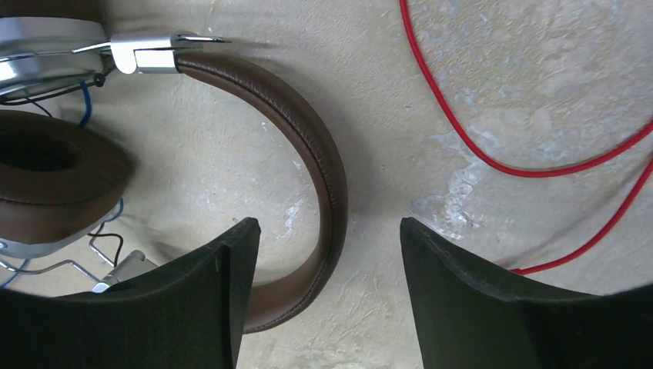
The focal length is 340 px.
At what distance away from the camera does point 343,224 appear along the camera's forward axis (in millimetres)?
160

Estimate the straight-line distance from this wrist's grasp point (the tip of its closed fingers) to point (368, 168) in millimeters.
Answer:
42

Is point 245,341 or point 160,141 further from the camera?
point 245,341

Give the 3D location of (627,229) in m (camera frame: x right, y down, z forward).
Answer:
(0.146, 0.020, 0.164)

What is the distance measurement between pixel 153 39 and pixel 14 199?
0.087 m

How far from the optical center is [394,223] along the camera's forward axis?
7.19 inches

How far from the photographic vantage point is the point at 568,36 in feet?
0.466

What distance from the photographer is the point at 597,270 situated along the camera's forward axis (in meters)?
0.173

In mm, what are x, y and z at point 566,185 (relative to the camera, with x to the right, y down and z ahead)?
(114, -2, 162)

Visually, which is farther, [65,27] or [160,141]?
[160,141]

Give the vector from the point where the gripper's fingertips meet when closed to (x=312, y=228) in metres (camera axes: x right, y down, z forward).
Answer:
(-0.010, 0.007, 0.042)

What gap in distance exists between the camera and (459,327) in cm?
8.2

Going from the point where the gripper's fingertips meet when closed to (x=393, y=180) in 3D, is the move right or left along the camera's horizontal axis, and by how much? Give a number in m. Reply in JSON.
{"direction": "right", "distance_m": 0.033}

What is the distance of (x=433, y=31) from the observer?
0.492ft

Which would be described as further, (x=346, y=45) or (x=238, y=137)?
(x=238, y=137)

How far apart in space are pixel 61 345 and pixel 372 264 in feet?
0.526

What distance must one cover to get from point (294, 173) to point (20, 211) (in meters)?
0.119

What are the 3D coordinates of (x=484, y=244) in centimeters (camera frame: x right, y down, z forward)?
(8.1, 2.9, 17.8)

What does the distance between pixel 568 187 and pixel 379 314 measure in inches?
4.86

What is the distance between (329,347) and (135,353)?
177 millimetres

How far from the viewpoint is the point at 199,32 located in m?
0.167

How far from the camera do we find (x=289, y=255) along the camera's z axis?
7.88 inches

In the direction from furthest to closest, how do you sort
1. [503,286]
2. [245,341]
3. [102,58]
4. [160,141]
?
[245,341], [160,141], [102,58], [503,286]

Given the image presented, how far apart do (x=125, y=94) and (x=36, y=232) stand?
83mm

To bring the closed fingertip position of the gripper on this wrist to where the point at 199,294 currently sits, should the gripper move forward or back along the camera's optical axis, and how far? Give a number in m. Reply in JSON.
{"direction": "back", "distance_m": 0.066}

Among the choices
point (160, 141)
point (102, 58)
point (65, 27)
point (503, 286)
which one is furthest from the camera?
point (160, 141)

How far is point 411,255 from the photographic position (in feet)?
0.430
